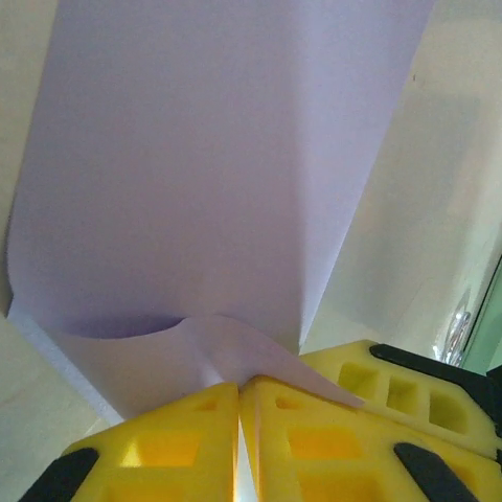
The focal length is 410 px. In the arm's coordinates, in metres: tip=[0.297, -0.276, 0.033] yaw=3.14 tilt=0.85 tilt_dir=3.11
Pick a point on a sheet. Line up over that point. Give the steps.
Sheet: pixel (207, 178)
Where the gripper would land: (198, 372)
Gap right in the picture ≈ 0.007 m
Gap up in the picture ≈ 0.048 m
Picture right, in the arm's axes = (cos(yaw), sin(yaw)) = (cos(3.14), sin(3.14)) = (-1.000, 0.002)
Picture up, in the arm's axes = (-sin(yaw), cos(yaw)) = (-0.002, -1.000)
Move = gap right · picture right + gap up · picture up = 0.007 · (-1.000, 0.002) + 0.048 · (-0.002, -1.000) = (-0.007, -0.048) m
Goal = tip + move = (0.297, -0.276) + (-0.007, -0.048) = (0.290, -0.324) m
Length of the move = √((-0.007)² + (-0.048)²) = 0.049 m
Already lined up (within 0.02 m)? 0.049 ≥ 0.02, so no
